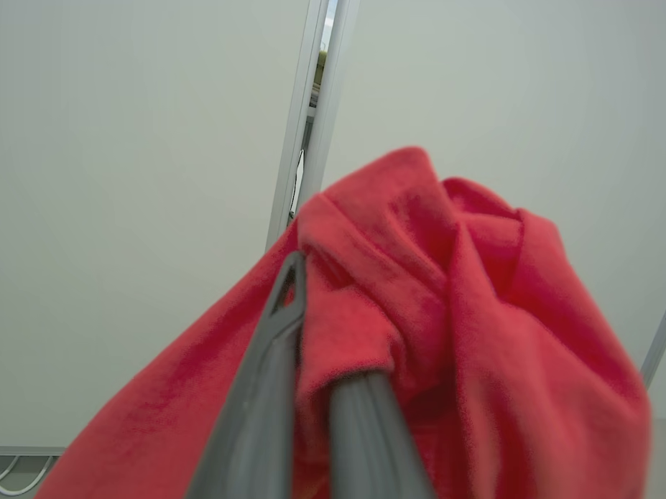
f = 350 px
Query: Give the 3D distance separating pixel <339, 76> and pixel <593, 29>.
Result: About 21.1 inches.
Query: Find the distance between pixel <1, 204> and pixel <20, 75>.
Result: About 7.4 inches.
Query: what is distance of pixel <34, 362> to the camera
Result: About 21.7 inches.
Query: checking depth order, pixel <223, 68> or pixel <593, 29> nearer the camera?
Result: Pixel <223, 68>.
